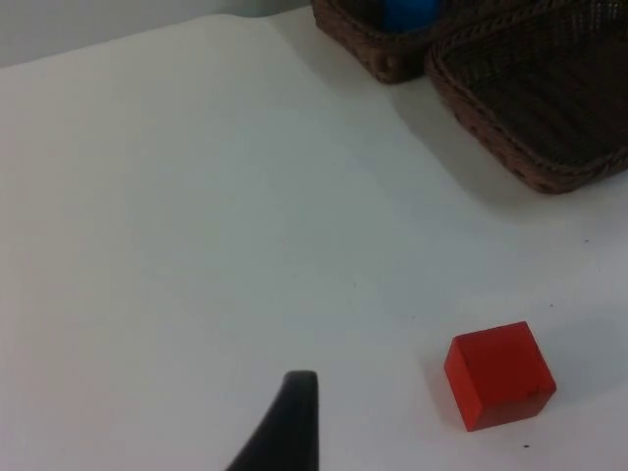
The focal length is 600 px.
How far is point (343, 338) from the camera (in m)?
0.448
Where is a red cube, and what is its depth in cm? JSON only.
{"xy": [498, 375], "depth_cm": 37.5}
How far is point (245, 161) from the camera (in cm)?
55.5
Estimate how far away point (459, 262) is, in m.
0.483
